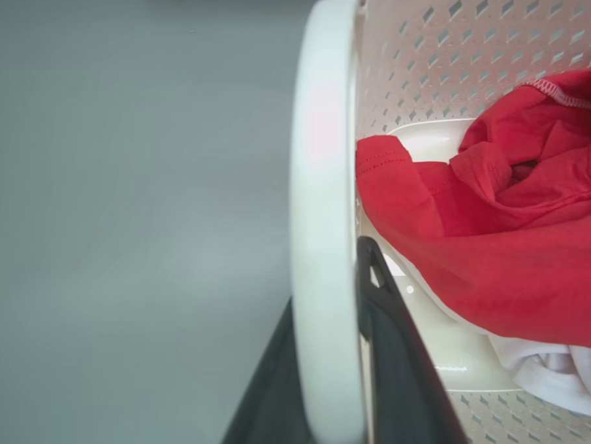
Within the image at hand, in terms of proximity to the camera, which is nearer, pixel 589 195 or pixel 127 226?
pixel 589 195

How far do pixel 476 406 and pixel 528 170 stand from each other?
13.9 cm

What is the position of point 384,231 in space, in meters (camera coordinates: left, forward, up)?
(-0.046, 0.159, -0.005)

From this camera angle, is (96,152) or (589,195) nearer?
(589,195)

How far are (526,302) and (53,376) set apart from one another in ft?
0.939

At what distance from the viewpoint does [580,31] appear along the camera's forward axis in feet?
0.451

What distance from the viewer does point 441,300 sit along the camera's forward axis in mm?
152

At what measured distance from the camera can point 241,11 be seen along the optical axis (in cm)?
26.4

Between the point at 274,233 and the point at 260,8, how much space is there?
18.0cm

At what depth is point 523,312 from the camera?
0.131 meters

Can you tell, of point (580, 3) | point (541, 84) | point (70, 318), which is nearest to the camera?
point (580, 3)

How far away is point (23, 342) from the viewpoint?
8.91 inches

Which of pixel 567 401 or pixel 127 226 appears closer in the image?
pixel 567 401

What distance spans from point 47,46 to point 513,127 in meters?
0.338

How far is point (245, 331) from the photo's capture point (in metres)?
0.223

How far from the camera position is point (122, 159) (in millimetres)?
249

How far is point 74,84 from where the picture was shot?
0.259 m

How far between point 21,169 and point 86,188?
0.049 metres

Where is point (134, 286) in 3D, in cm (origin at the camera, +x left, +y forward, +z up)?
(10.8, 23.2, -4.5)

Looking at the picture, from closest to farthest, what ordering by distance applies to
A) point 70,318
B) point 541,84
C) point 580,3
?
point 580,3
point 541,84
point 70,318

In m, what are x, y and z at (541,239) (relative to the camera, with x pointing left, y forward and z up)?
(-0.107, 0.124, -0.007)

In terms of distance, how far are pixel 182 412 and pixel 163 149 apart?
18.4 centimetres

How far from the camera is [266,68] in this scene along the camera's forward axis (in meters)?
0.259
